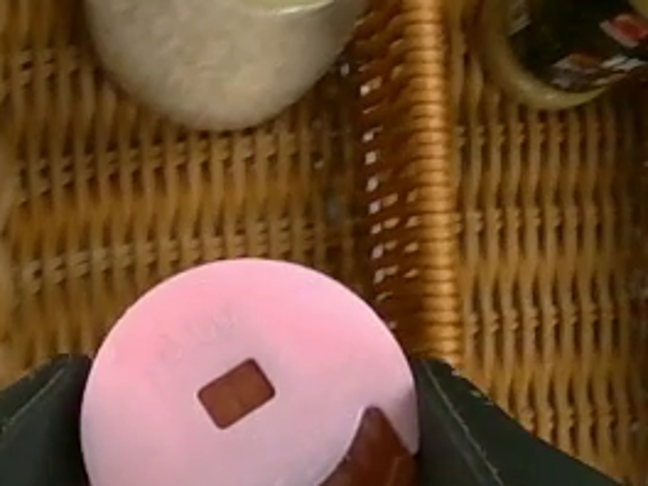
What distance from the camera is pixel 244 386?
5.06 inches

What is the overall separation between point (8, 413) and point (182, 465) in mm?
25

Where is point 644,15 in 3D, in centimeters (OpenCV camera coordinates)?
(6.6, -4.7, 20.1)

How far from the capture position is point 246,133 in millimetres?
245

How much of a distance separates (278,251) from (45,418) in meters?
0.127

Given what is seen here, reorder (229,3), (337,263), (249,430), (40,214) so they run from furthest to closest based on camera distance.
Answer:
(337,263) > (40,214) > (229,3) > (249,430)

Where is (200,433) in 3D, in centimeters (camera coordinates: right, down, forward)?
(-1.7, 2.6, 12.7)

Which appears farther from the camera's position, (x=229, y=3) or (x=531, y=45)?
(x=531, y=45)

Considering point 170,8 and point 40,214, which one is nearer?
point 170,8

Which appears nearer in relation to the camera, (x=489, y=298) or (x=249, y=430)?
(x=249, y=430)

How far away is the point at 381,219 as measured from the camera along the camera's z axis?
0.757 ft

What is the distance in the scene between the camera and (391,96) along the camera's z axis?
0.219m

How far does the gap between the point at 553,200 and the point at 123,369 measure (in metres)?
0.166

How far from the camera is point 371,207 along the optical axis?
23.9cm

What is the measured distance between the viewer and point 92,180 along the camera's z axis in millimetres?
234

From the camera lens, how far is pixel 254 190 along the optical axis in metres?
0.243

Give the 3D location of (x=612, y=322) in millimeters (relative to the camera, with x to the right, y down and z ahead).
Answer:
(79, 22, 267)

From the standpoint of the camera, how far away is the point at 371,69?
23.1cm

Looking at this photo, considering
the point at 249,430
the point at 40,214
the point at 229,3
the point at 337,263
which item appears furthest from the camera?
the point at 337,263

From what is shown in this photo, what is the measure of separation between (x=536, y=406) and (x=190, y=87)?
0.125 metres

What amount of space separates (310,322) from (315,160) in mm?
123

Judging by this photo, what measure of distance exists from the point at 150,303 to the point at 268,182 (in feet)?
0.381

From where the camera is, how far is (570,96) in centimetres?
25.4
